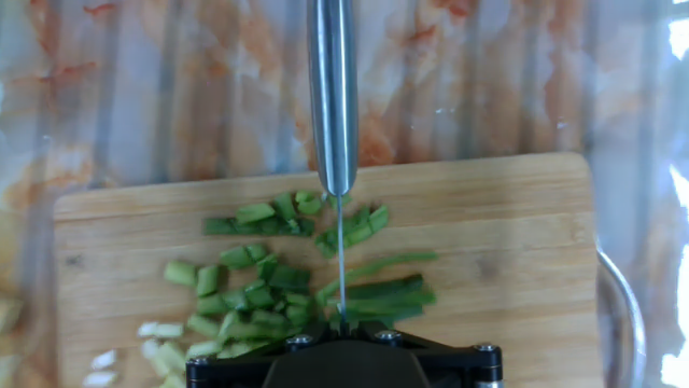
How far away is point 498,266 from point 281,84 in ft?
0.60

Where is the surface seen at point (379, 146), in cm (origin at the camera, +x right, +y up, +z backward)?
(2.1, 3.7, -32.3)

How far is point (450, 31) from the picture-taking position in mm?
325

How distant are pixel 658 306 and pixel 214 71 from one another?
0.33 meters

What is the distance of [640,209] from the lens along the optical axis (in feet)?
1.05

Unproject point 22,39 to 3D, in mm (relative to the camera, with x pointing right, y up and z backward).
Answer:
(-219, 108, -325)

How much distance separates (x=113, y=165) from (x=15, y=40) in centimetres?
10.8

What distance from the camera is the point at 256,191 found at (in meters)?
0.31

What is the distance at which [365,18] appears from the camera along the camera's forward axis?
325 mm

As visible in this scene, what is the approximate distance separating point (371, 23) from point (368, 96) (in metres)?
0.05

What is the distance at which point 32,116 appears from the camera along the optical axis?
32.5 centimetres

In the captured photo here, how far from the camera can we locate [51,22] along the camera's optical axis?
0.33 metres

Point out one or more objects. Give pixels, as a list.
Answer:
- knife (334, 98)

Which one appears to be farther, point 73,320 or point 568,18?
point 568,18

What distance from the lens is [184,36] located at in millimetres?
325

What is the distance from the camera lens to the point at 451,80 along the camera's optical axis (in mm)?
324

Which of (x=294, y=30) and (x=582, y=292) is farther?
(x=294, y=30)
